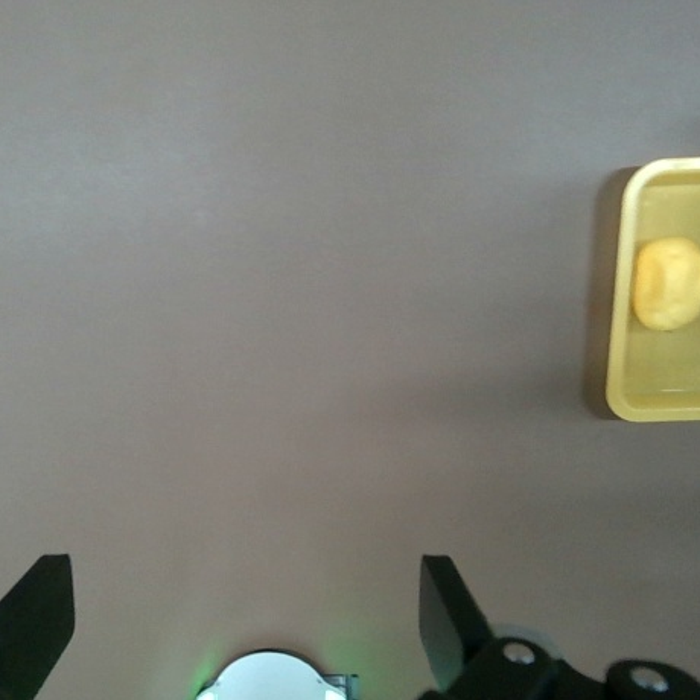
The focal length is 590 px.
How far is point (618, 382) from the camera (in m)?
0.609
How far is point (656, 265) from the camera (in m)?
0.568
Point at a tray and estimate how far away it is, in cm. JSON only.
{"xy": [621, 399], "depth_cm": 61.0}
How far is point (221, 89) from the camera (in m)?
0.577
